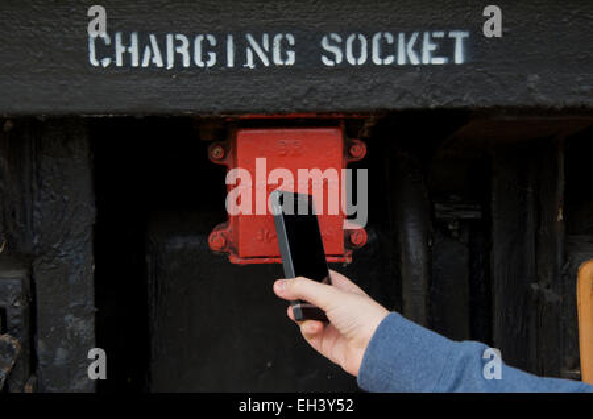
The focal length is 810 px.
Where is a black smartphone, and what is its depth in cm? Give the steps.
Location: (299, 245)
Endpoints: (287, 191), (315, 319)
Apparent span = √((315 − 287)² + (319 − 191)²) = 131 px
Actual span ≈ 11.8 cm
Distance from the camera = focal length × actual span / apparent span = 810 × 11.8 / 131 = 73.0 cm
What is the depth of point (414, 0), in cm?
70.1
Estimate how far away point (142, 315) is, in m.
0.954
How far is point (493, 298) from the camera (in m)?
0.915
